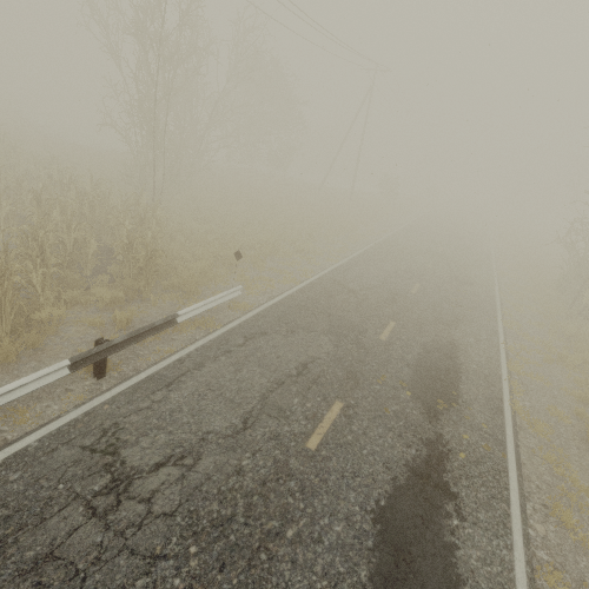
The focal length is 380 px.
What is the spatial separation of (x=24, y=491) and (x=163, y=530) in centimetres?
192

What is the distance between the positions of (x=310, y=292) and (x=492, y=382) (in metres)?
6.42

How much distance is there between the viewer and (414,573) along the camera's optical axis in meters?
5.25

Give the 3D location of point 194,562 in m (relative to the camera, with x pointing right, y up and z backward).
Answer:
(-1.19, -3.26, -4.89)

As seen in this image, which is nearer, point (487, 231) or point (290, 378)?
point (290, 378)

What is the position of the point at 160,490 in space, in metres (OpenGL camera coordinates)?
(-1.86, -2.76, -5.66)

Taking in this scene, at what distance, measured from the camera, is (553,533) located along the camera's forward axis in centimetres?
649

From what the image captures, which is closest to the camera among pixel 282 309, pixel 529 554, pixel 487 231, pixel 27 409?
pixel 529 554

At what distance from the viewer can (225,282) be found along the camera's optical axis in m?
13.0

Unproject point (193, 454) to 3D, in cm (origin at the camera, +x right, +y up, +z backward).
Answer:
(-158, -254, -632)

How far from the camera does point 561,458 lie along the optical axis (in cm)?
824

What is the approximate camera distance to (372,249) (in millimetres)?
21049

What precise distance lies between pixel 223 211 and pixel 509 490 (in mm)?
19047

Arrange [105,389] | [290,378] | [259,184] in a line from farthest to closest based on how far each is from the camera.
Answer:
[259,184] → [290,378] → [105,389]

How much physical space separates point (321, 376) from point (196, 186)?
20502 millimetres

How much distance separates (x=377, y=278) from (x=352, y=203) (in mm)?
19324

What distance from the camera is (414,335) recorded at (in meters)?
11.9

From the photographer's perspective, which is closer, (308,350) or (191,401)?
(191,401)

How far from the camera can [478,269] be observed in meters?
22.1

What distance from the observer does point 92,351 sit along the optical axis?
7.11 meters

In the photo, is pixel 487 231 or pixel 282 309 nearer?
pixel 282 309
